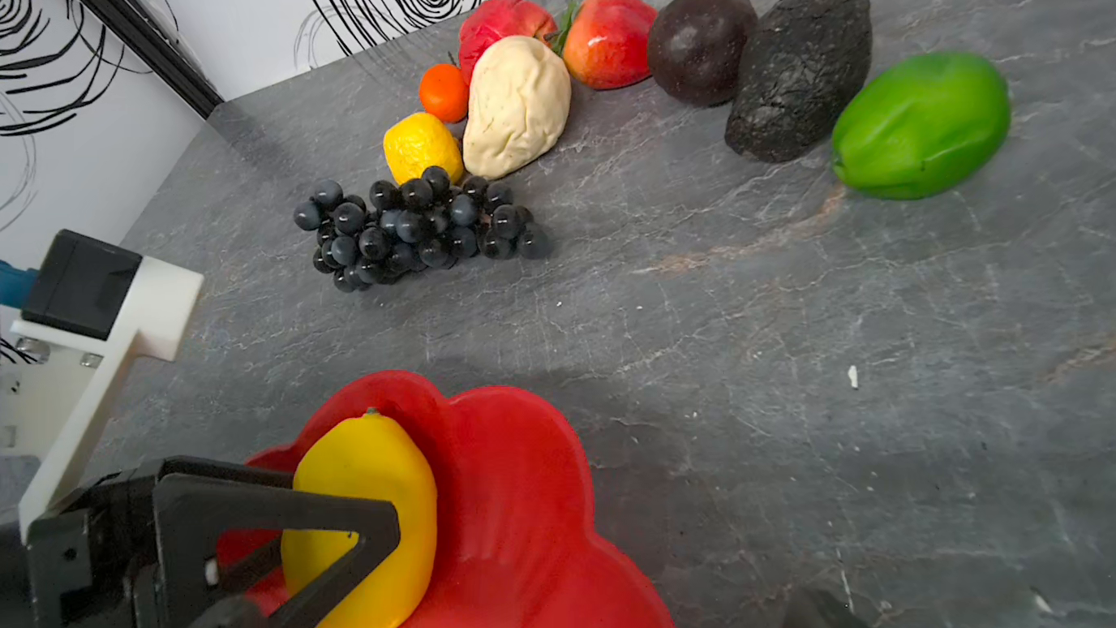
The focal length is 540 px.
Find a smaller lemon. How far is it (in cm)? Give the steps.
Pixel: (418, 141)
Endpoints: (384, 148), (458, 147)
Size in the image = sqrt((458 - 384)^2 + (148 - 147)^2) = 74 px
Real size ≈ 5.3 cm
Depth = focal length * real size / size in the image = 540 * 5.3 / 74 = 38.7 cm
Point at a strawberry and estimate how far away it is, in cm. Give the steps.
Pixel: (504, 16)
Endpoints: (459, 53), (538, 5)
Size in the image = sqrt((538 - 459)^2 + (53 - 5)^2) = 92 px
Real size ≈ 6.5 cm
Depth = focal length * real size / size in the image = 540 * 6.5 / 92 = 38.2 cm
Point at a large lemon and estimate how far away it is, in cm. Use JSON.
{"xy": [364, 459], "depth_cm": 22.5}
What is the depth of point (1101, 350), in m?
0.185
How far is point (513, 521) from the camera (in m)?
0.233
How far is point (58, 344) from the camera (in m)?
0.173
